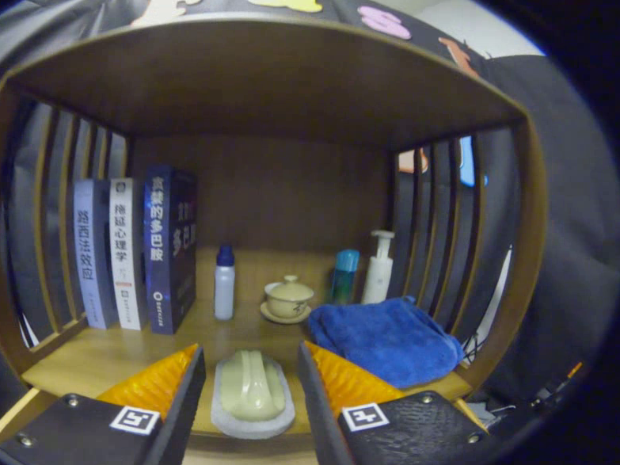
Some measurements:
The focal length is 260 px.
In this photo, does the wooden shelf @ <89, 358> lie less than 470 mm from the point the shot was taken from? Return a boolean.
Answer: true
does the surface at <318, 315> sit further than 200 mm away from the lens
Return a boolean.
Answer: true
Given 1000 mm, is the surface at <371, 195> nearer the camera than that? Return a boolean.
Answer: true
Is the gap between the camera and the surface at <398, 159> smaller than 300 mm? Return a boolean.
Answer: false
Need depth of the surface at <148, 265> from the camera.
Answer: 288 mm
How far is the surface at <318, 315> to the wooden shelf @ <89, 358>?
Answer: 318 mm
